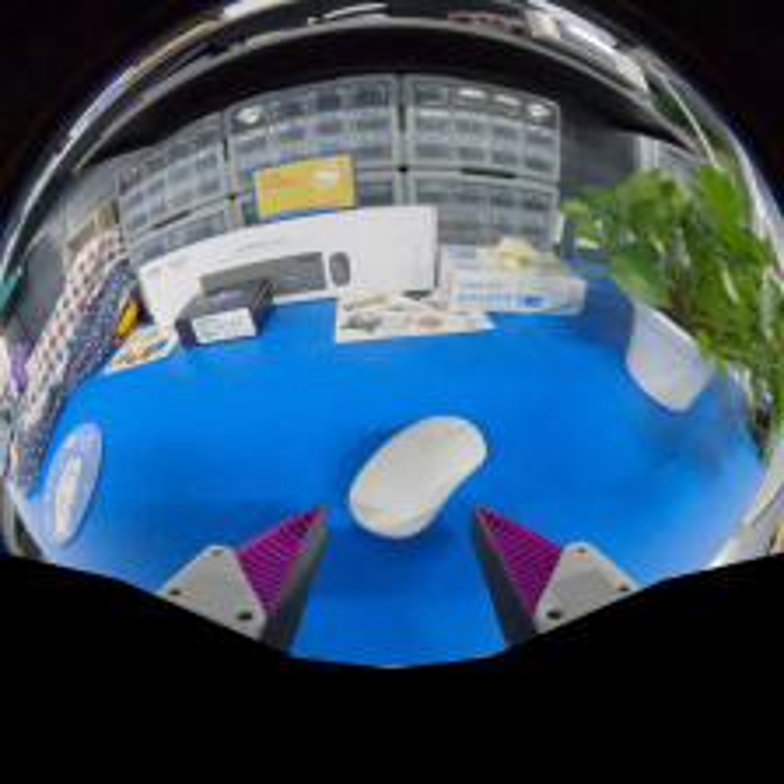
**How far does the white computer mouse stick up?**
3.1 centimetres.

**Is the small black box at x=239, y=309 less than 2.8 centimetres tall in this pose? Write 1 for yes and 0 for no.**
0

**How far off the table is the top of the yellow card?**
21.9 centimetres.

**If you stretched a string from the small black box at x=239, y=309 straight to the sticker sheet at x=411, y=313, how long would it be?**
23.8 centimetres.

